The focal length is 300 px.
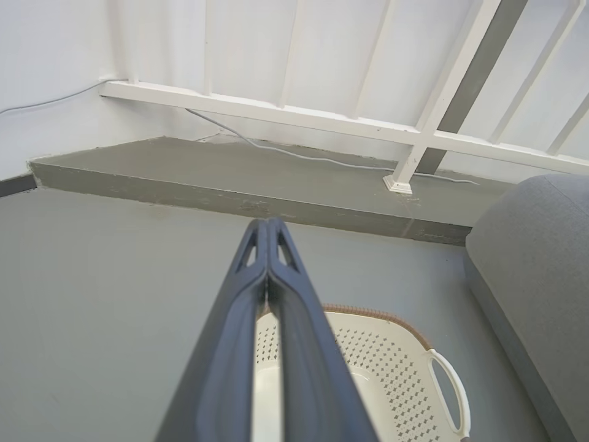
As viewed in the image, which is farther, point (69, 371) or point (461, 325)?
point (461, 325)

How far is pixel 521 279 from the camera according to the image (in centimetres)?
58.7

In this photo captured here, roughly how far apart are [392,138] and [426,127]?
8.9 cm

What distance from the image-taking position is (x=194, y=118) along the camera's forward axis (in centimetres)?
92.7

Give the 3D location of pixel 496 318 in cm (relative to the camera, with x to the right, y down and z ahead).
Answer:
(40.5, 19.6, 64.8)

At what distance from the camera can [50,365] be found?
17.20 inches

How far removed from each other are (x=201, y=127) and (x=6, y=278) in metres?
0.669

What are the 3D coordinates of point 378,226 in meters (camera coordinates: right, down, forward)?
(0.233, 0.015, 0.869)

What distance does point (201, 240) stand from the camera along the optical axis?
719mm

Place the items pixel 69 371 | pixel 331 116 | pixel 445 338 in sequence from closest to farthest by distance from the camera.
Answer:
pixel 69 371 → pixel 445 338 → pixel 331 116

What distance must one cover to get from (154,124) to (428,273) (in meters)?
0.898

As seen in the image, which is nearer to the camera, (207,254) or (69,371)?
(69,371)

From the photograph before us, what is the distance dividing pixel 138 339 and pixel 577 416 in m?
0.696

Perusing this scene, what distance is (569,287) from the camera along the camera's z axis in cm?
50.4

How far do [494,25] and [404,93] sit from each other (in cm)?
28.3

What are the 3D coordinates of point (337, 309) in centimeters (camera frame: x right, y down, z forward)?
(6.7, 14.0, 48.9)

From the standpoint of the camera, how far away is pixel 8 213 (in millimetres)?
633

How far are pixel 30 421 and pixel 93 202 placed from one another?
20.25 inches

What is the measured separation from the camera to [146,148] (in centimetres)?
84.6

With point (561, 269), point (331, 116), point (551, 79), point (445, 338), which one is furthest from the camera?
point (551, 79)

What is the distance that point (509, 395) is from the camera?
23.82 inches

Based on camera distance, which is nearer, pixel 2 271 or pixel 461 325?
pixel 2 271

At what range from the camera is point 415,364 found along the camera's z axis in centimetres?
48.8
